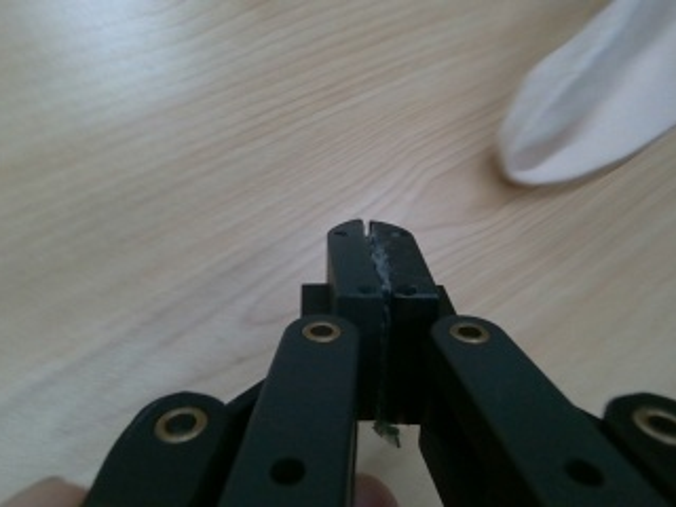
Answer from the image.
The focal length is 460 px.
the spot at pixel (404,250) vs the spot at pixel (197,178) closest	spot at pixel (404,250)
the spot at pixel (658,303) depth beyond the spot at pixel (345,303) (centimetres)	6.9
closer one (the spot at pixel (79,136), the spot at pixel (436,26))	spot at pixel (79,136)
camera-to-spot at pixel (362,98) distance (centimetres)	17.1
